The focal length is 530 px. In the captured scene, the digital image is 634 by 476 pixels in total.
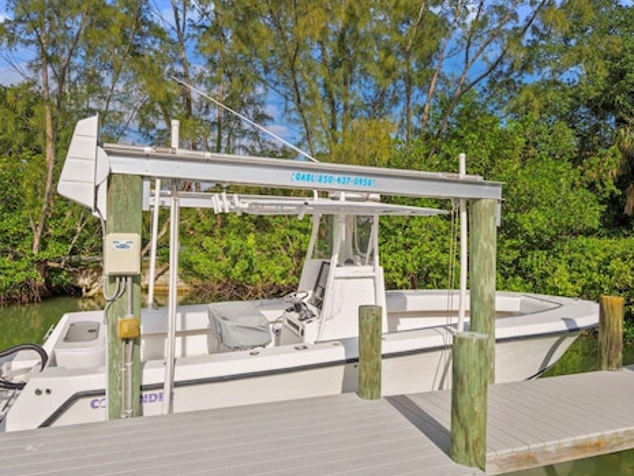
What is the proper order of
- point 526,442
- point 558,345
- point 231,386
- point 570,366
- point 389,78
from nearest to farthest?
point 526,442 → point 231,386 → point 558,345 → point 570,366 → point 389,78

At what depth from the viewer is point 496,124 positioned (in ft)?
39.0

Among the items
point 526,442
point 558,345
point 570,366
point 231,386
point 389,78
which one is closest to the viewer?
point 526,442

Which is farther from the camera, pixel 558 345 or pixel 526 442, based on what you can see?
pixel 558 345

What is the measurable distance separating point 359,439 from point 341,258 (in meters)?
2.30

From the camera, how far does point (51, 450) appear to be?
2.94m

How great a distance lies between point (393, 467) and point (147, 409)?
1.87 m

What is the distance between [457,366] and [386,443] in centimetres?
63

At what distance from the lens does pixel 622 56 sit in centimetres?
1328

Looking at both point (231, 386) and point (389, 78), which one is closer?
point (231, 386)

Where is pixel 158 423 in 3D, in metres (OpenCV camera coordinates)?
(-1.02, 1.19, 3.37)

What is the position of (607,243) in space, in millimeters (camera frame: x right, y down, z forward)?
(4998, 95, 9122)

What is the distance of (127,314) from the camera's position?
3340 millimetres

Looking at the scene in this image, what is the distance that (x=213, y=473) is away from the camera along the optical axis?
2694mm

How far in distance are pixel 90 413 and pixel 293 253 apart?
8.57 meters

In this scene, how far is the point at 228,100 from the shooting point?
45.3ft

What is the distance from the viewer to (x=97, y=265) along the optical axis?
14039 millimetres

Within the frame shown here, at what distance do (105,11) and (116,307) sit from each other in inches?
482

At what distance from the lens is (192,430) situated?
3279 millimetres

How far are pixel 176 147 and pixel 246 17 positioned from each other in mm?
10938

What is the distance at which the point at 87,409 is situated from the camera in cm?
362

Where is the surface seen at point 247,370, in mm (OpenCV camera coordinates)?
(-538, 1022, 4058)

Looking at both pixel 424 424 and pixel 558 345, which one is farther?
pixel 558 345
